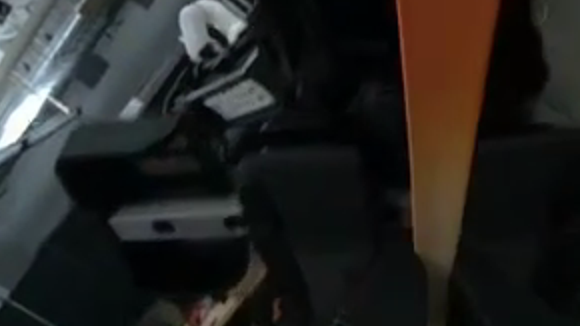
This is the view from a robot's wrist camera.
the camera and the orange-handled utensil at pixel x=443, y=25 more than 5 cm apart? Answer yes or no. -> Yes
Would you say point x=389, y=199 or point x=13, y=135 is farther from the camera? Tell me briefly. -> Ranking point x=389, y=199 and point x=13, y=135 by depth, the farther comes out as point x=13, y=135.
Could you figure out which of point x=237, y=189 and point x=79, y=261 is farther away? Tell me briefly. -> Between point x=79, y=261 and point x=237, y=189, the one that lies farther from the camera is point x=79, y=261.
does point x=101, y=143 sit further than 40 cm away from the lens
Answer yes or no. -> No
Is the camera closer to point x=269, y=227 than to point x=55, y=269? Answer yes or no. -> Yes
